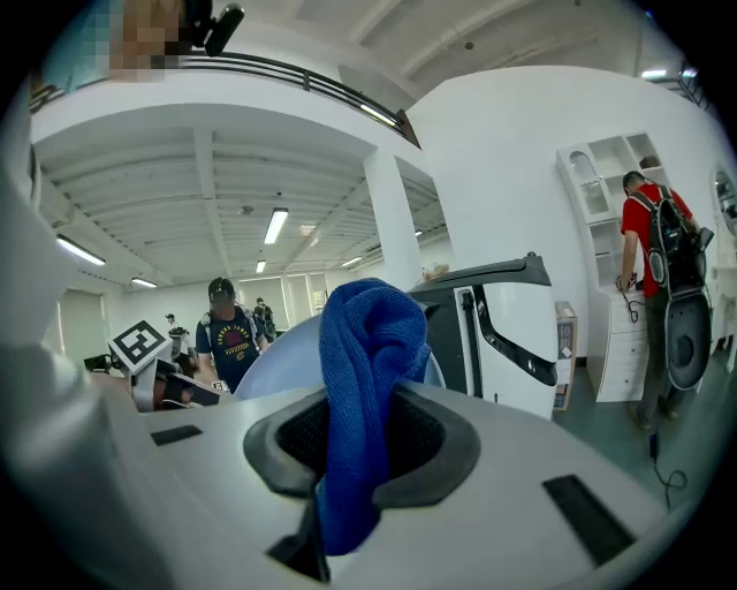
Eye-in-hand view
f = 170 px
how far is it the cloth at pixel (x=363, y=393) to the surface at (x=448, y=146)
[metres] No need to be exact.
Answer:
Approximately 2.6 metres.
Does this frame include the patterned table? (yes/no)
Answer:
no
